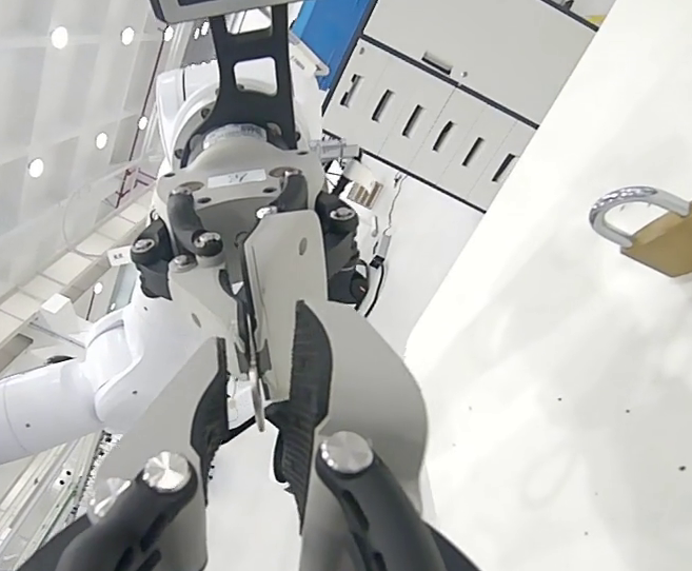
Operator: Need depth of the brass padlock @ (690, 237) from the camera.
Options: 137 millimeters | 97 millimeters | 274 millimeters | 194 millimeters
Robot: 274 millimeters
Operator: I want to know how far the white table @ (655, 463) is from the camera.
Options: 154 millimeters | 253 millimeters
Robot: 253 millimeters
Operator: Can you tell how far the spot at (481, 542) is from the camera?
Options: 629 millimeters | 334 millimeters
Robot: 334 millimeters
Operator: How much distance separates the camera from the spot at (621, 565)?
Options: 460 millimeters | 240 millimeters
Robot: 240 millimeters
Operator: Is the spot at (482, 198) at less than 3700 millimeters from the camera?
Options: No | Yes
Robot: Yes
